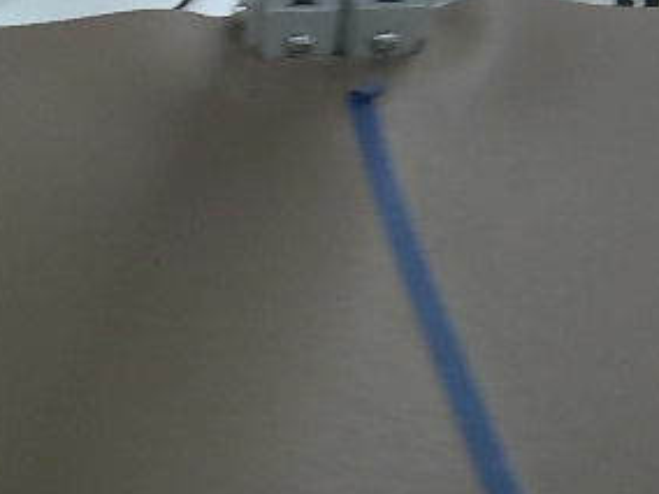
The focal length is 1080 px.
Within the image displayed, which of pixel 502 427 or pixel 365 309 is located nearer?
pixel 502 427

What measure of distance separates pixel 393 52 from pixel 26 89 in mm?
136

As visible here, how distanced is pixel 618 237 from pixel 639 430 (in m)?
0.073

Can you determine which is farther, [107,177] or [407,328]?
[107,177]

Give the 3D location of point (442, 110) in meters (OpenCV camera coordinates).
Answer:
(0.040, -0.050, 0.397)

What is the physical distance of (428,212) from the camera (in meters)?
0.364

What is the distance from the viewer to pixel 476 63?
1.364 ft

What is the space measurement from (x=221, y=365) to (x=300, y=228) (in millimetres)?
60

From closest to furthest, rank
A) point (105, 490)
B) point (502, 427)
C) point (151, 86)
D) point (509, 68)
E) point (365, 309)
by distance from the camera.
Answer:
point (105, 490) → point (502, 427) → point (365, 309) → point (151, 86) → point (509, 68)

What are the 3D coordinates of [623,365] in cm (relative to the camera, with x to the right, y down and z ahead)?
(8.5, 3.4, 33.4)

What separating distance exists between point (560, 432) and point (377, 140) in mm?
121

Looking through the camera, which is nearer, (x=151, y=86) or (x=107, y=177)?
(x=107, y=177)

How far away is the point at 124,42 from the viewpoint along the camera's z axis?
0.396 metres

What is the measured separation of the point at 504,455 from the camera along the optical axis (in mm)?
307

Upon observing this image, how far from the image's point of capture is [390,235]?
0.354m

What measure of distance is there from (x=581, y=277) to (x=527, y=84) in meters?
0.092

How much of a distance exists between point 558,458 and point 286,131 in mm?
142

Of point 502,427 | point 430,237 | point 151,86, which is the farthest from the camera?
point 151,86

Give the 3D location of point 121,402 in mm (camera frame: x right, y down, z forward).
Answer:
(-58, 44, 298)

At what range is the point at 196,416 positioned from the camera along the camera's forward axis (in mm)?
299

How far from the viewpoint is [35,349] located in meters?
0.305

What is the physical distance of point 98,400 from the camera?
29.8 cm

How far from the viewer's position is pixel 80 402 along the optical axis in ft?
0.971
